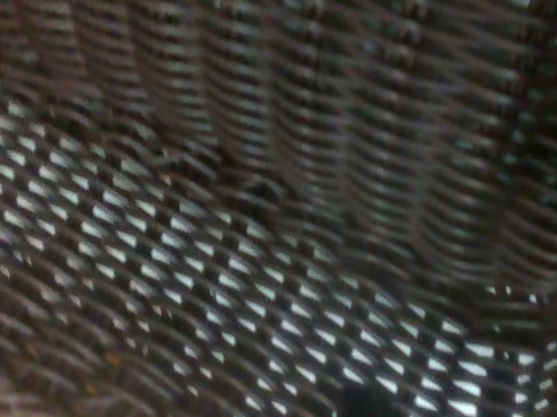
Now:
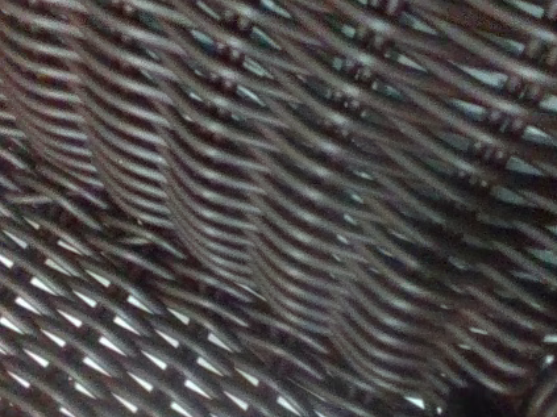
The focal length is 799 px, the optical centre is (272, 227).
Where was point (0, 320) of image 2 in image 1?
[152, 253]
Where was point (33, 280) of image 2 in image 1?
[172, 221]
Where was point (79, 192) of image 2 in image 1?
[199, 150]
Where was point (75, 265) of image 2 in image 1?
[203, 207]
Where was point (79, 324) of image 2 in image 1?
[212, 252]
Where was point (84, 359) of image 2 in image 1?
[222, 275]
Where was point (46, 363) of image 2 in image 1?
[195, 283]
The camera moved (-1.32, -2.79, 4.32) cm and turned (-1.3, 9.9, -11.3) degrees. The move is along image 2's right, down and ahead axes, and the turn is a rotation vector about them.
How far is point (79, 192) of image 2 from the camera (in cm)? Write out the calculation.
Match in image 1: (199, 150)
Lens distortion: small
Without the rotation = (199, 150) rotated by (1.3, -9.9, 11.3) degrees = (76, 102)
Shift in y = 102 - 192 = -90 px
Pixels from centre = 102 - 227 = -125 px
Depth = (focal length * move down - pixels from centre * move ahead) / shift = (799 * (-2.79) - (-125) * 4.32) / (-90) = (-2229.21 - (-540)) / (-90) = -1689.21 / (-90) = 18.8 cm
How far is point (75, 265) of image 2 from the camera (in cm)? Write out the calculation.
Match in image 1: (203, 207)
Lens distortion: small
Without the rotation = (203, 207) rotated by (1.3, -9.9, 11.3) degrees = (68, 161)
Shift in y = 161 - 265 = -104 px
Pixels from centre = 161 - 227 = -66 px
Depth = (focal length * move down - pixels from centre * move ahead) / shift = (799 * (-2.79) - (-66) * 4.32) / (-104) = (-2229.21 - (-285.12)) / (-104) = -1944.09 / (-104) = 18.7 cm
